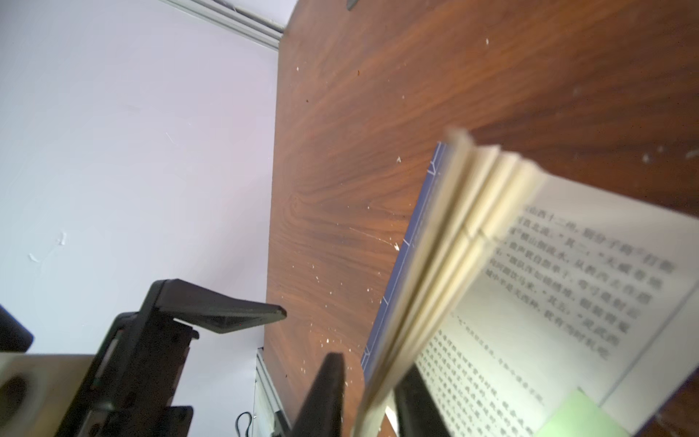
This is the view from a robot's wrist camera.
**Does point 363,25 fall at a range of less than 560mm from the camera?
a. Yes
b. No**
a.

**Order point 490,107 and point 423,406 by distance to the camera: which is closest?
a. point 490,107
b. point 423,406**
b.

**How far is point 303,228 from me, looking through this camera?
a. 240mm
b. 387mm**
b.

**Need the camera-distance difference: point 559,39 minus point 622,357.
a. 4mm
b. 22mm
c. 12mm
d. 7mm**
b.

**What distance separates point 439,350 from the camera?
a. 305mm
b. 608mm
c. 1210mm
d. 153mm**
d.

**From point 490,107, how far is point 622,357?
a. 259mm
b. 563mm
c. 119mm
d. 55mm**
c.

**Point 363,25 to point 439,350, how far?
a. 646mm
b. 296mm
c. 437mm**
b.

